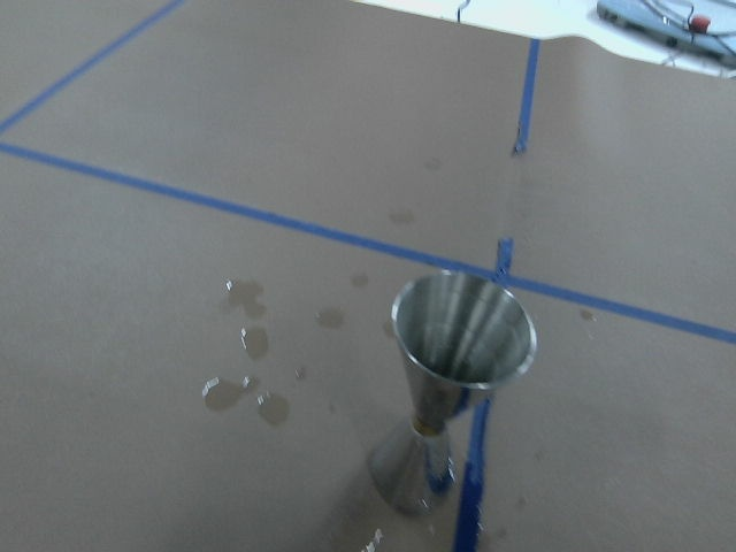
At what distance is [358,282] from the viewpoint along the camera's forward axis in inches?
13.62

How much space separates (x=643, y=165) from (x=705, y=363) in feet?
0.69

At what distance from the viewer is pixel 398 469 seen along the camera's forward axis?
0.836 feet

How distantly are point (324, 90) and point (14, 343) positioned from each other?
1.114 ft

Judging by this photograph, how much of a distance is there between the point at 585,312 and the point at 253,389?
21.3 centimetres

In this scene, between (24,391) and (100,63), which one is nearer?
(24,391)

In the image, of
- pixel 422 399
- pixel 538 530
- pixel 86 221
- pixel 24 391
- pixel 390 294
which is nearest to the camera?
pixel 422 399

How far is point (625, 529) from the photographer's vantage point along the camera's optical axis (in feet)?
0.83

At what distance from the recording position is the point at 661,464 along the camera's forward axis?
0.28 metres

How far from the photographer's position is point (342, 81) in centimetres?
52.2

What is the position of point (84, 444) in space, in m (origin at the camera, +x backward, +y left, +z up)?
(-0.259, 0.138, -0.080)

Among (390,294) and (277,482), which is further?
(390,294)

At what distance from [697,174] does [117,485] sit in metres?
0.49

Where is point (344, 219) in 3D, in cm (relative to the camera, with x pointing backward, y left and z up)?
(-38.6, 1.8, 4.3)

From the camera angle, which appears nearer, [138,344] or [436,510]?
[436,510]

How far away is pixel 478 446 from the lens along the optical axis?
0.904 feet

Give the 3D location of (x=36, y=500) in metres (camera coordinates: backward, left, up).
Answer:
(-0.240, 0.150, -0.100)

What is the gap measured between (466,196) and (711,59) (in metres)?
0.73

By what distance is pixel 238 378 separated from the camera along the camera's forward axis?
29.1 centimetres

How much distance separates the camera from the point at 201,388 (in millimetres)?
285

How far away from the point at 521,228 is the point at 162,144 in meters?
0.29

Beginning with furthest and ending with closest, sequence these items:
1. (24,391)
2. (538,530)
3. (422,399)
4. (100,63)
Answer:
(100,63) → (24,391) → (538,530) → (422,399)

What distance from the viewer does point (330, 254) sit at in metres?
0.36
